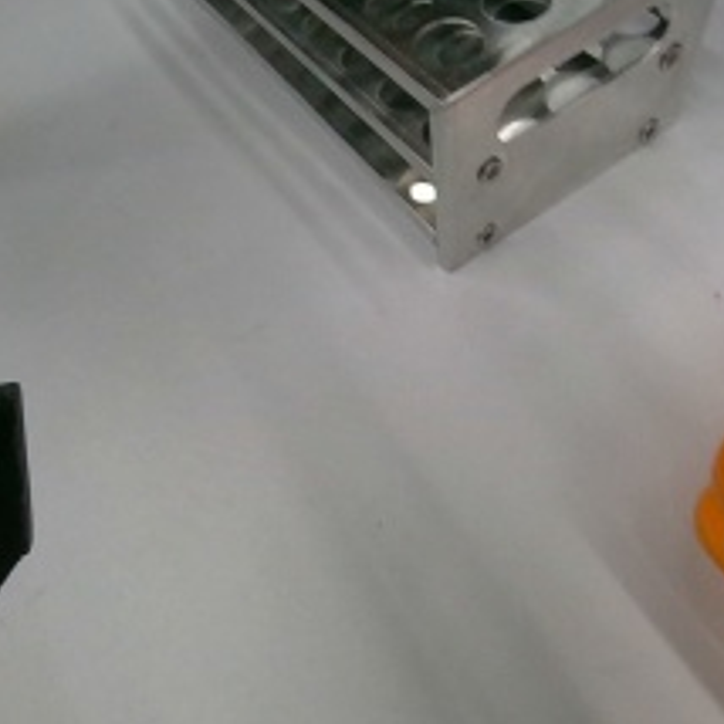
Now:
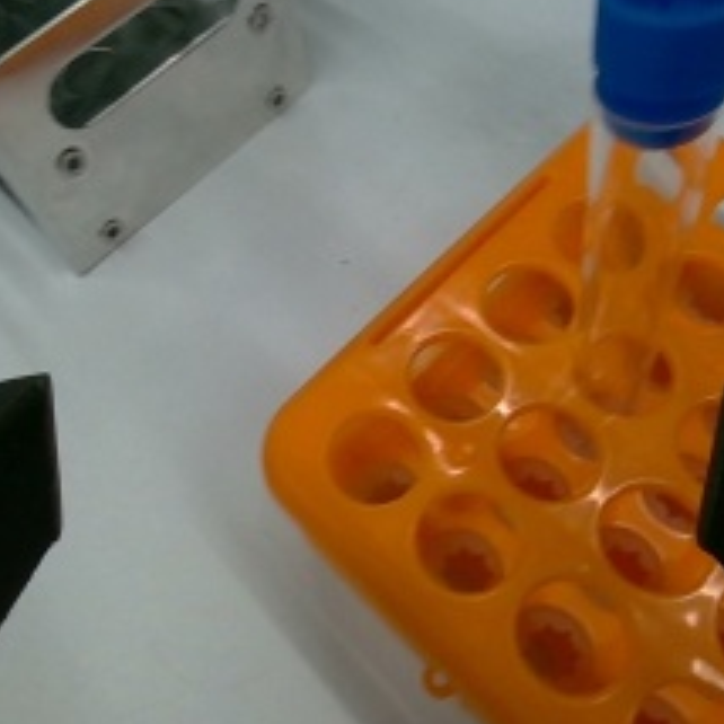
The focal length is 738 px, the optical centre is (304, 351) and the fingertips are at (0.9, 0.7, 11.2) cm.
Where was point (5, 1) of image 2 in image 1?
[481, 21]
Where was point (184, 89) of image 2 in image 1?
[591, 115]
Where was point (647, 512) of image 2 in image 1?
out of view
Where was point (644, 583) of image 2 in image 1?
out of view
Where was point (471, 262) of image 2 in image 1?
out of view
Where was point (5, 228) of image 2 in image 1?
[372, 215]
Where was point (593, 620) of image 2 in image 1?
out of view
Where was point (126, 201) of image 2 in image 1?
[509, 209]
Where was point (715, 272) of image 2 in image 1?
out of view
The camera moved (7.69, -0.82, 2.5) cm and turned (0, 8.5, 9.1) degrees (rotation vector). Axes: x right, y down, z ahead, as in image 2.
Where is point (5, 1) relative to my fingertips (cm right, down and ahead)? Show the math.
In image 1: (481, 21)
Lens distortion: small
Without the rotation = (481, 21) rotated by (0, -8.5, -9.1) degrees = (316, 12)
Parallax in x = 316 - 5 = 311 px
Pixels from centre = 316 - 304 = 12 px
Depth = (focal length * move right - pixels from centre * move ahead) / parallax = (738 * 7.69 - 12 * 2.5) / 311 = (5675.22 - 30) / 311 = 5645.22 / 311 = 18.2 cm
Right of the camera = (x - centre x) * depth / focal length = (5 - 304) * 18.2 / 738 = -7.4 cm
Down from the camera = (y - centre y) * depth / focal length = (1 - 351) * 18.2 / 738 = -8.6 cm
Offset = (right, down, depth) - fingertips = (-7.4, -8.6, 18.2) - (0.9, 0.7, 11.2) = (-8.3, -9.3, 7.0) cm
Would closing now pinch that exact spot? no
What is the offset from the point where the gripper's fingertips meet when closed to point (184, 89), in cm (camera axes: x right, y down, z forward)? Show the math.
In image 1: (591, 115)
Lens distortion: small
Without the rotation = (591, 115) rotated by (0, -8.5, -9.1) degrees = (433, 92)
Parallax in x = 433 - 184 = 249 px
Pixels from centre = 433 - 304 = 129 px
Depth = (focal length * move right - pixels from centre * move ahead) / parallax = (738 * 7.69 - 129 * 2.5) / 249 = (5675.22 - 322.5) / 249 = 5352.72 / 249 = 21.5 cm
Right of the camera = (x - centre x) * depth / focal length = (184 - 304) * 21.5 / 738 = -3.5 cm
Down from the camera = (y - centre y) * depth / focal length = (89 - 351) * 21.5 / 738 = -7.6 cm
Offset = (right, down, depth) - fingertips = (-3.5, -7.6, 21.5) - (0.9, 0.7, 11.2) = (-4.4, -8.3, 10.3) cm
Would closing now pinch that exact spot? no
